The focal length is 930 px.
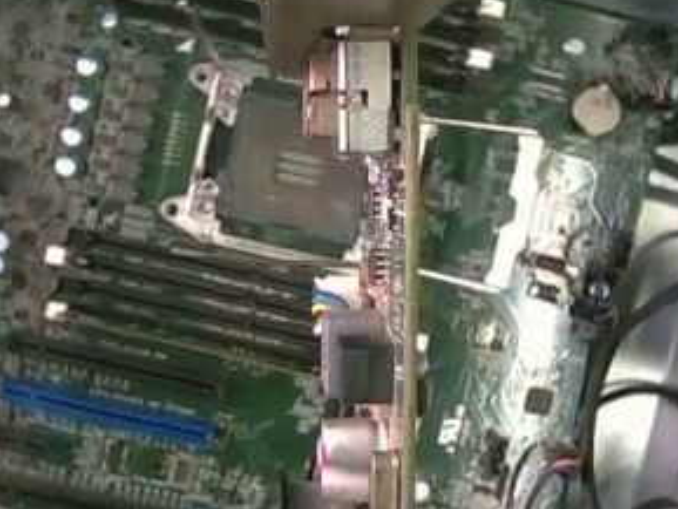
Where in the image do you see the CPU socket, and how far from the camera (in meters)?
(259, 158), 0.378 meters

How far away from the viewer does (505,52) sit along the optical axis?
38.4cm

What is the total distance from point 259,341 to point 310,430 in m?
0.044

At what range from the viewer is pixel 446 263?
0.387 metres

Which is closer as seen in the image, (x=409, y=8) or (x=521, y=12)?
(x=409, y=8)

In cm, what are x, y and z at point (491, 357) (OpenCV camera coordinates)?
(6.4, 4.4, 39.1)

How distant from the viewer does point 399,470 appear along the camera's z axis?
12.3cm

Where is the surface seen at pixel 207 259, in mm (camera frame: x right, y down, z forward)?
(-54, 2, 378)

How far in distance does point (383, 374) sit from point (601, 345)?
28.0 cm

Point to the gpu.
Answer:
[402,310]

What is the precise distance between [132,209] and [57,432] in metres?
0.099

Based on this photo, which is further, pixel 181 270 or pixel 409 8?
pixel 181 270

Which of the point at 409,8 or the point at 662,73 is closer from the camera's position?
the point at 409,8

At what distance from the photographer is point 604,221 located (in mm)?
390

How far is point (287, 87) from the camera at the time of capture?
14.87 inches

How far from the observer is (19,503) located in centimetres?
37.9

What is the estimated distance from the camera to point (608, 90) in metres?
0.385

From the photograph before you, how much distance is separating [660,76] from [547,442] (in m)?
0.159

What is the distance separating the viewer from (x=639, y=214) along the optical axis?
1.292 ft
